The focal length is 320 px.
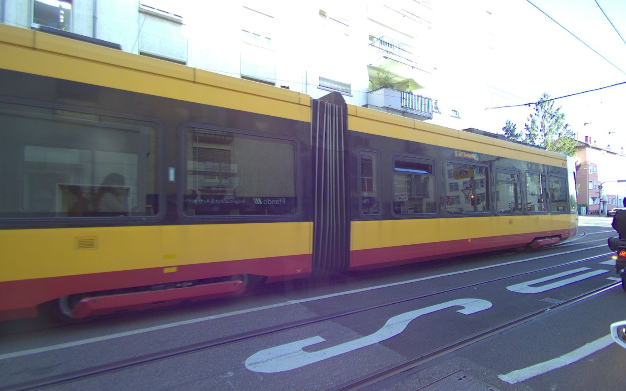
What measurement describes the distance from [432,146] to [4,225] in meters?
7.35

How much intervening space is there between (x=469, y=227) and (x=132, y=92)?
24.9 ft

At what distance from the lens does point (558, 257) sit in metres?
8.95

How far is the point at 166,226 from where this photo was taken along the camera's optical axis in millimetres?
4073

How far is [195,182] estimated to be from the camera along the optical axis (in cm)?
434

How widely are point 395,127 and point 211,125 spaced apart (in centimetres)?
376

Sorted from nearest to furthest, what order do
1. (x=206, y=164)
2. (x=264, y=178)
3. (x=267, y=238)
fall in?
(x=206, y=164) < (x=267, y=238) < (x=264, y=178)

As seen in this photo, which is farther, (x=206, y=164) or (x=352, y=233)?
(x=352, y=233)

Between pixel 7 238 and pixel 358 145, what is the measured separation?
16.6ft

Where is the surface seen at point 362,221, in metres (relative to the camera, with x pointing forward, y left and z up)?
(6.09, -0.89, -0.43)

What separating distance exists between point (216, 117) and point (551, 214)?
1155cm

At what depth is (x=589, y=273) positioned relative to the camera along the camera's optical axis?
22.2 feet

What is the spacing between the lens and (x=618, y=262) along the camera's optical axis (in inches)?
212

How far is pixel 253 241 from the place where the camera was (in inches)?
186

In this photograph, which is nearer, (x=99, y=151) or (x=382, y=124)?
(x=99, y=151)

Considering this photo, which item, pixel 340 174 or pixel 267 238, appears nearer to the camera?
pixel 267 238

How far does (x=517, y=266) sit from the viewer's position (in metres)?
7.73

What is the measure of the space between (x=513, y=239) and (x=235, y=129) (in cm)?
865

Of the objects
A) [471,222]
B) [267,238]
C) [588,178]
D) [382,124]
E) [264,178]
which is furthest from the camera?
[588,178]

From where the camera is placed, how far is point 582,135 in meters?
66.4

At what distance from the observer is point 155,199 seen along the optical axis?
4.18 m

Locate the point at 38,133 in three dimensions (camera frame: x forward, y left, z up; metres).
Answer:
(5.23, 4.51, 1.00)

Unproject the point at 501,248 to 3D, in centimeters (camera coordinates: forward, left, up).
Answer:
(1039, -602, -159)
